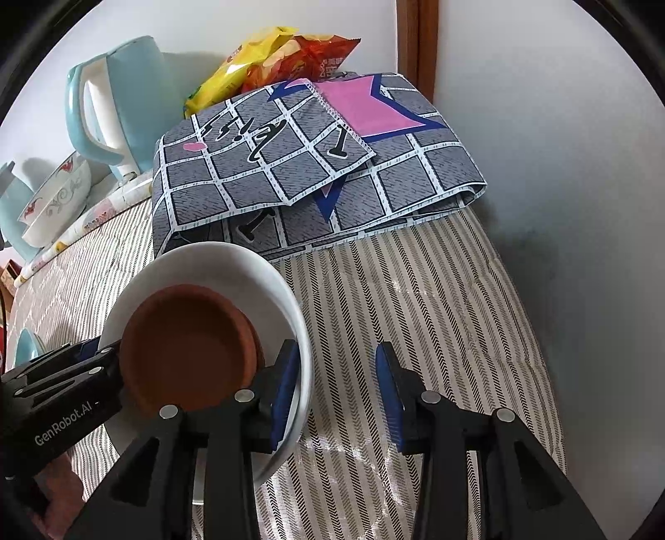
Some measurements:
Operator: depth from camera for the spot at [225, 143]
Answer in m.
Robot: 0.185 m
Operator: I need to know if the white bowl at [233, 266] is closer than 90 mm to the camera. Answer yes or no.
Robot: no
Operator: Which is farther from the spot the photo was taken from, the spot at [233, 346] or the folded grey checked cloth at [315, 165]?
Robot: the folded grey checked cloth at [315, 165]
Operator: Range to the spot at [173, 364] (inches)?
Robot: 4.1 in
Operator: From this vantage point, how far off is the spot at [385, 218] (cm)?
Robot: 17.4 cm
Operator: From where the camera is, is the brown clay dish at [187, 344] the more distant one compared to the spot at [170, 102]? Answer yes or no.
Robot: no
